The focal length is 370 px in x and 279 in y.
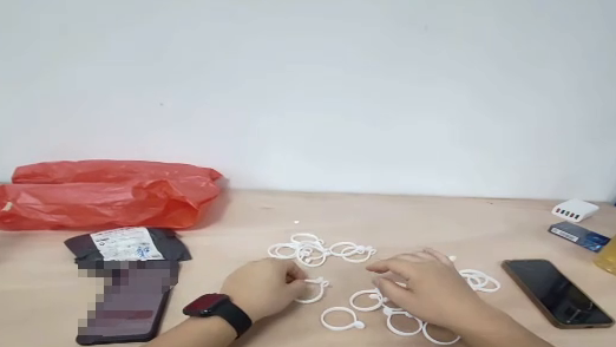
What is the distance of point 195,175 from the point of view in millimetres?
699

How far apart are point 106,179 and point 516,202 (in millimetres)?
799

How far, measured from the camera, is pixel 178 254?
0.534 meters

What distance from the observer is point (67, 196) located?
22.36 inches

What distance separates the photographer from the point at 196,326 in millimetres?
311

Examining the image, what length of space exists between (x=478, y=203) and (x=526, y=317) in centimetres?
35.9

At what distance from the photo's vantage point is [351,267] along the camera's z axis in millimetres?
496

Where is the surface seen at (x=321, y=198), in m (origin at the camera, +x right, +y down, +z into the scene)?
(0.028, 0.072, 0.746)

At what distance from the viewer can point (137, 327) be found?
376 millimetres

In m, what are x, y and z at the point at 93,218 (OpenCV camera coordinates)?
(-0.332, 0.097, 0.574)

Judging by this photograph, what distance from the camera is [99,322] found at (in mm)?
383

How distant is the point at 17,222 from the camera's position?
1.954 ft

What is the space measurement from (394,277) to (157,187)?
0.423 meters

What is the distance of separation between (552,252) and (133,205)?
0.682m

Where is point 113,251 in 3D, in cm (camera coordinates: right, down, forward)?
(-28.1, 15.1, 51.5)

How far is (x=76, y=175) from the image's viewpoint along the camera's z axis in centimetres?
70.7

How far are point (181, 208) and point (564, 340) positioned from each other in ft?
1.957
